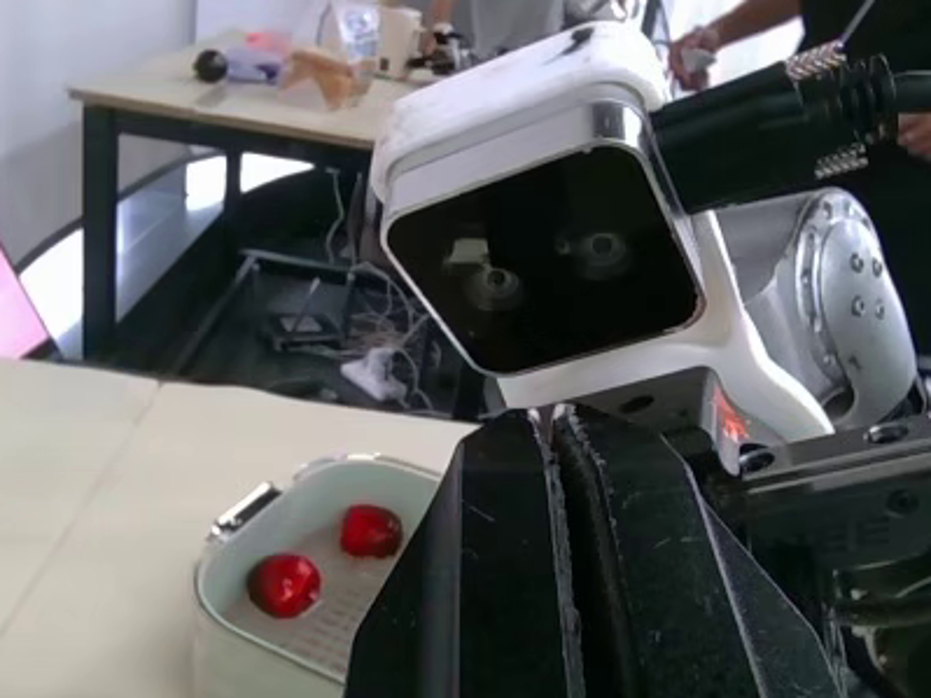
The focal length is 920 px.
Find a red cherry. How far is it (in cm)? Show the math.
Pixel: (285, 580)
Edge pixels: (248, 585), (320, 585)
Size in pixels = 320 - 248 = 72 px
Actual size: about 3.1 cm
Depth = focal length * actual size / size in pixels = 920 * 3.1 / 72 = 39.6 cm
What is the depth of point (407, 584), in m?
0.069
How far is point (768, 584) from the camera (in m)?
0.068
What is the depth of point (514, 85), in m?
0.132
